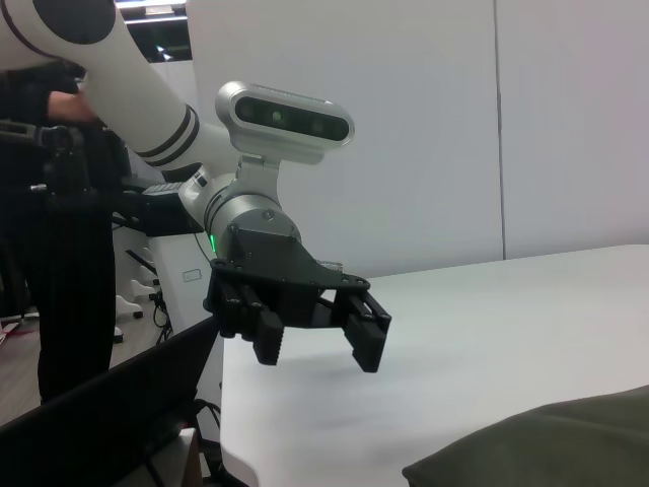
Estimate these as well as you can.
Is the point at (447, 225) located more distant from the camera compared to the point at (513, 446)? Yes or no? yes
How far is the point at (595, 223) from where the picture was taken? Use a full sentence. The distance between the lens and the point at (595, 223) is 872 mm.
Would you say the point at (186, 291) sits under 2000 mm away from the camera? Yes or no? yes
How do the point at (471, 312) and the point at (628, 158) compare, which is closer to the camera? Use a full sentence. Measured from the camera, the closer of the point at (471, 312) and the point at (628, 158) is the point at (471, 312).
